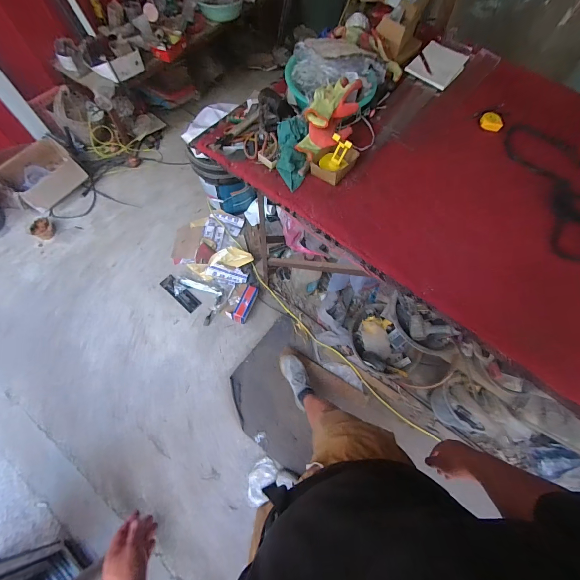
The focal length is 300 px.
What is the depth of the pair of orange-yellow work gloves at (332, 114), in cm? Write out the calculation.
Endpoints: (329, 84), (311, 161)
Real span ≈ 25.6 cm
Span in pixels = √((329 − 311)² + (161 − 84)²) = 79 px
Distance = focal length × real span ÷ span in pixels = 300 × 25.6 ÷ 79 = 97.2 cm
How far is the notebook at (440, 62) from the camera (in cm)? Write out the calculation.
Endpoints: (418, 54), (457, 76)
Real span ≈ 18.8 cm
Span in pixels = √((457 − 418)² + (76 − 54)²) = 45 px
Distance = focal length × real span ÷ span in pixels = 300 × 18.8 ÷ 45 = 125.3 cm
